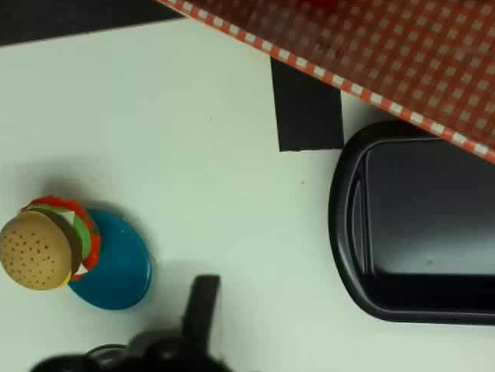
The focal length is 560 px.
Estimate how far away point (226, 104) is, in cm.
43.1
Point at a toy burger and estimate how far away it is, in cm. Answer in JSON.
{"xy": [49, 237], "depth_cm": 43.9}
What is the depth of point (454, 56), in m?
0.36
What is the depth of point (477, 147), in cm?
25.6
